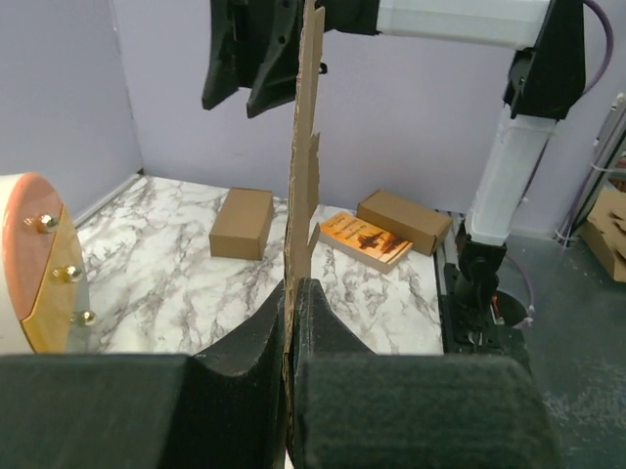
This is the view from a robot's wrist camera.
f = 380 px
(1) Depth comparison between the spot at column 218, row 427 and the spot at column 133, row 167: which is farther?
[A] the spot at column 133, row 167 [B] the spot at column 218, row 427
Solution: A
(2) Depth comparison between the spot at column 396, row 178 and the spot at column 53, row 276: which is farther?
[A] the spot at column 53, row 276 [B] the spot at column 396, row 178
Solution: B
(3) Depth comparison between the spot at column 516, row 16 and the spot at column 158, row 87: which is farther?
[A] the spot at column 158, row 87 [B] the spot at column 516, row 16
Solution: A
